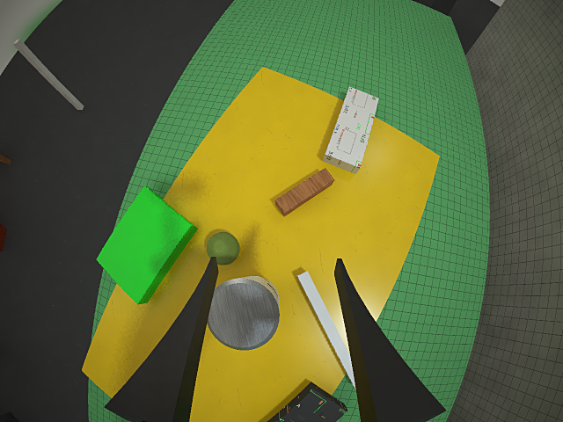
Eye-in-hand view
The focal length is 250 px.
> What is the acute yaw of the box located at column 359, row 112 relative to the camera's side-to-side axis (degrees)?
68
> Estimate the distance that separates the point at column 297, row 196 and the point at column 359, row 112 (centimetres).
17.2
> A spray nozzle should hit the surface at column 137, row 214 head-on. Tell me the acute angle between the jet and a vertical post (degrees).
0
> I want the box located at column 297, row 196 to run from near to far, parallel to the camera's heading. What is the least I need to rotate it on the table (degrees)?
54
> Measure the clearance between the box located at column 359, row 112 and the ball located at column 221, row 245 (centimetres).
16.7
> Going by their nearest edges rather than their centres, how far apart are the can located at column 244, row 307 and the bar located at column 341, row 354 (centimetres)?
3.2
